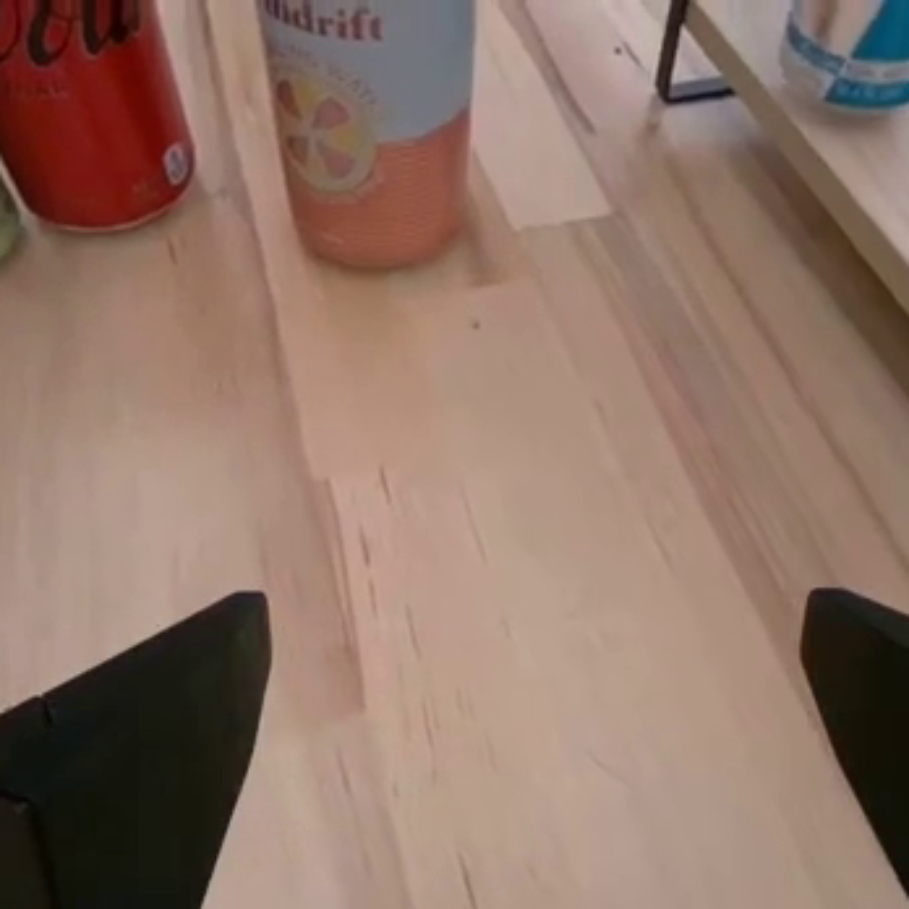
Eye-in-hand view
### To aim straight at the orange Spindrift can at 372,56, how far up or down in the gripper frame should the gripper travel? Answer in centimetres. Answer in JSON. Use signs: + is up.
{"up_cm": 8.3}

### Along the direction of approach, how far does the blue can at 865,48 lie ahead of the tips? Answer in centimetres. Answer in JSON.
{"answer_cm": 20.6}

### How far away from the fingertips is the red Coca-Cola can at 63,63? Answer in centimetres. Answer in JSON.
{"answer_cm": 24.4}

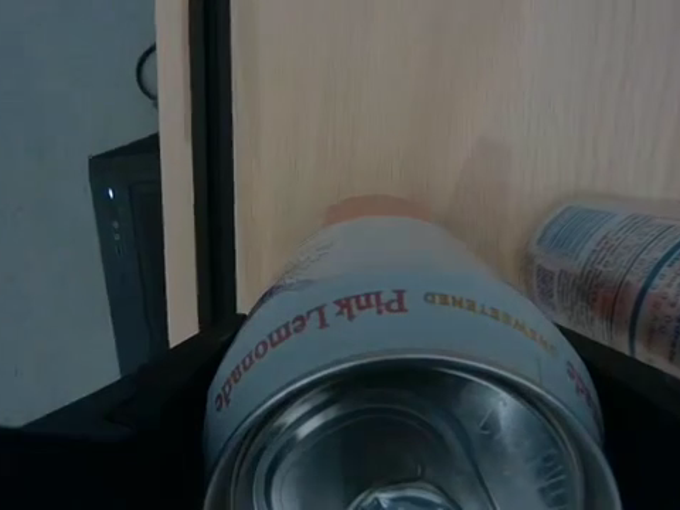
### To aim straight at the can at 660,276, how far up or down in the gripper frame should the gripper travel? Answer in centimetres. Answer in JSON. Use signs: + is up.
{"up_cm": 1.4}

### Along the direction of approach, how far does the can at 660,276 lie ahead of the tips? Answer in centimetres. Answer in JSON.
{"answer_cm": 0.6}

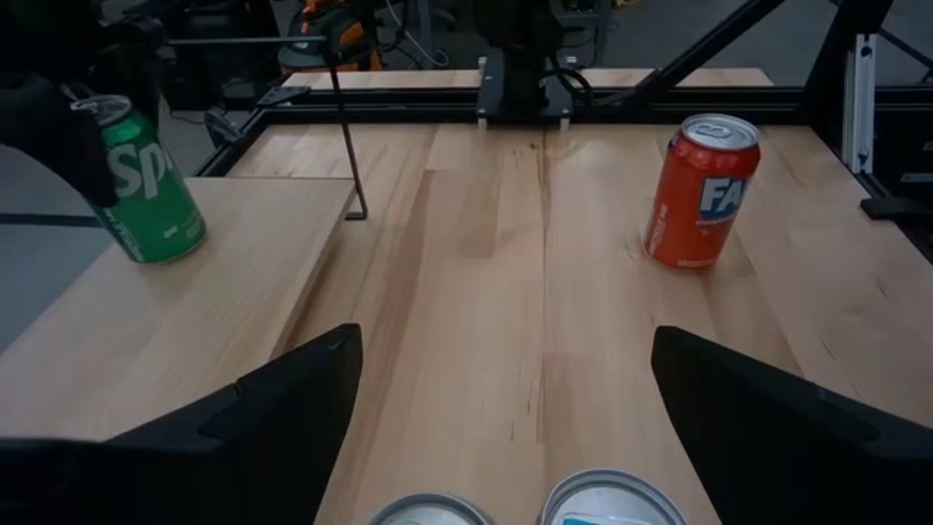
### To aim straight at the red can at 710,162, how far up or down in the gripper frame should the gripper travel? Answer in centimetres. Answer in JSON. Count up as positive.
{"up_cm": 1.0}

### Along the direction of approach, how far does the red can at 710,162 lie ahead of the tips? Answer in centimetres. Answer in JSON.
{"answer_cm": 25.2}

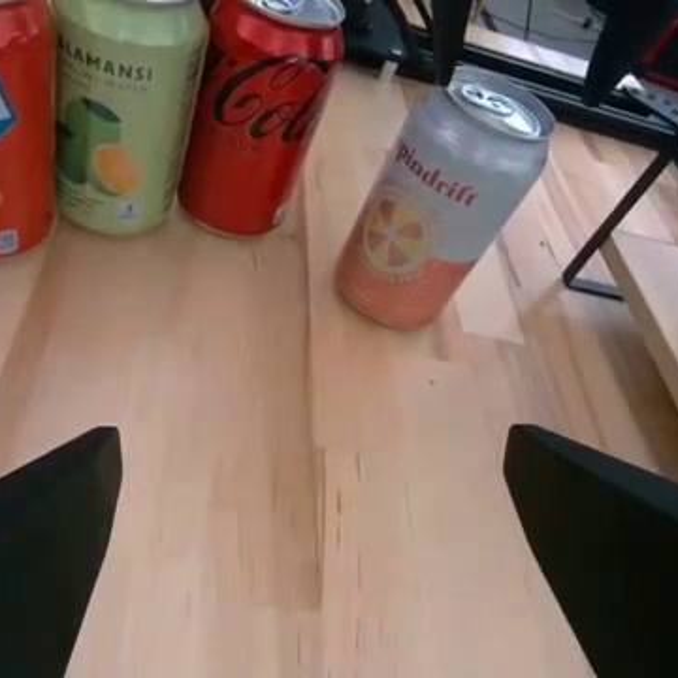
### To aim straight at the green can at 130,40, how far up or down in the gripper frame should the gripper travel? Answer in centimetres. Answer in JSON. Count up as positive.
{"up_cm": 8.4}

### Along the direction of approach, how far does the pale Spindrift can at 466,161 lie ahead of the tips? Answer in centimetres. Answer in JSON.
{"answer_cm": 17.5}

